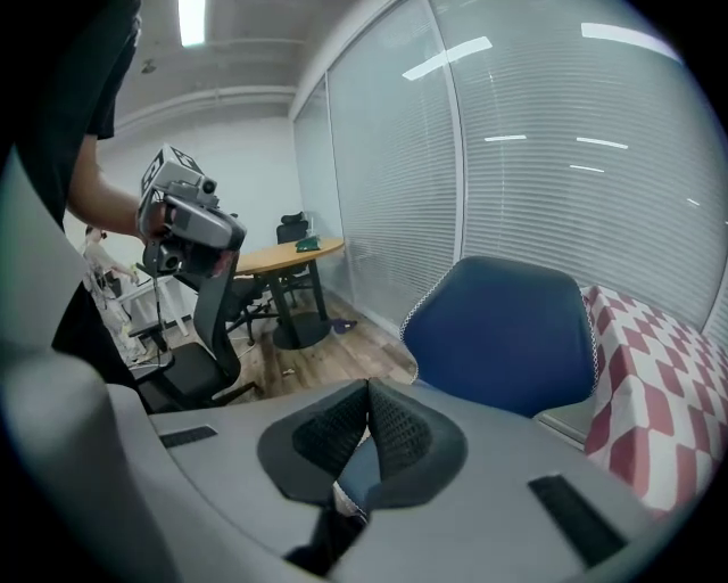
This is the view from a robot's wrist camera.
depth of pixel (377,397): 0.097 m
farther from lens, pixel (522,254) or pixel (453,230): Pixel (453,230)
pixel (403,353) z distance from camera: 1.244 m
